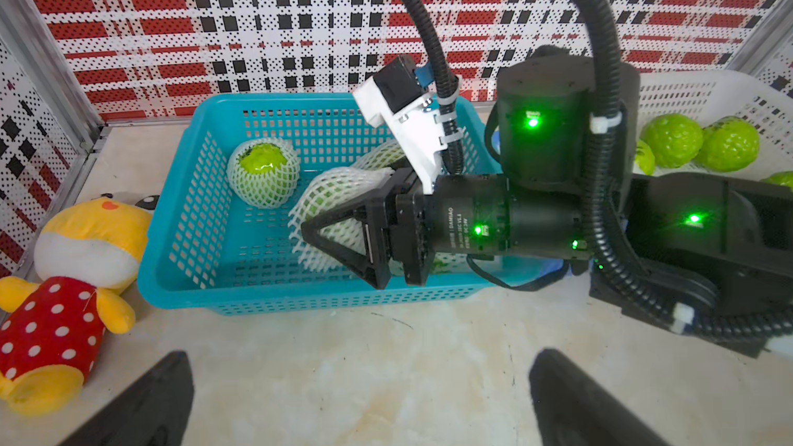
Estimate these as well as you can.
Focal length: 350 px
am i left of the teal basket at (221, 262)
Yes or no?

No

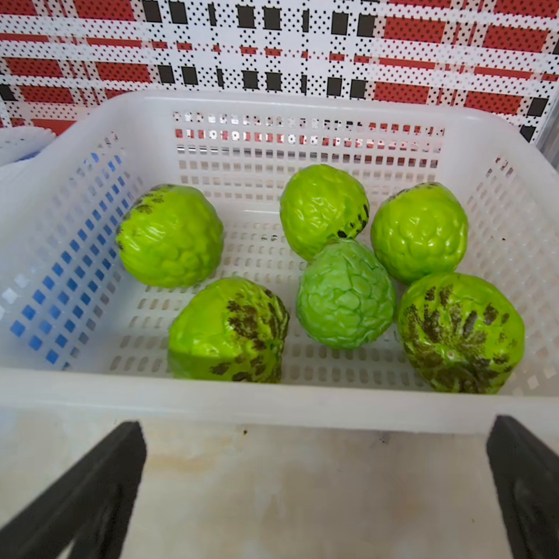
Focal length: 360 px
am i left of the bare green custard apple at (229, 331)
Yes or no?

No

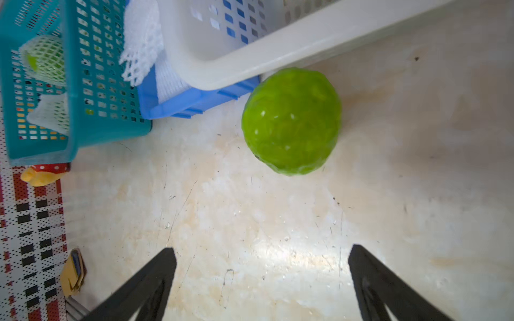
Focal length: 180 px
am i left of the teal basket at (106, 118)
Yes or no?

No

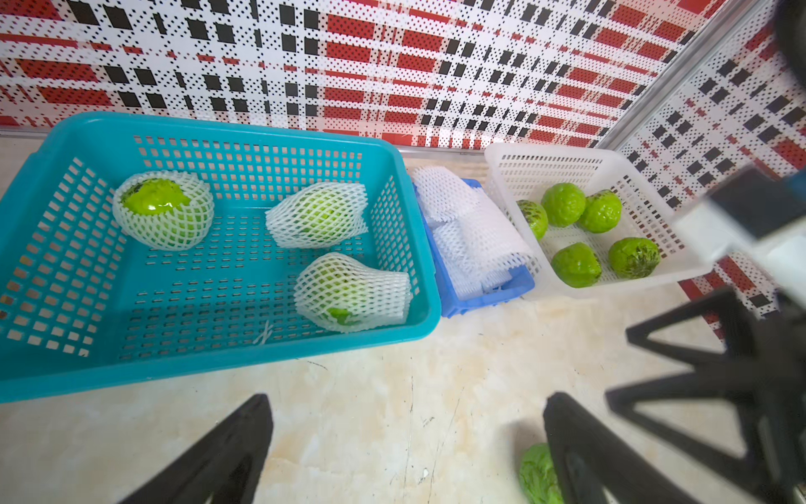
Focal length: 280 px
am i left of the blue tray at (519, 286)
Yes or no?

Yes

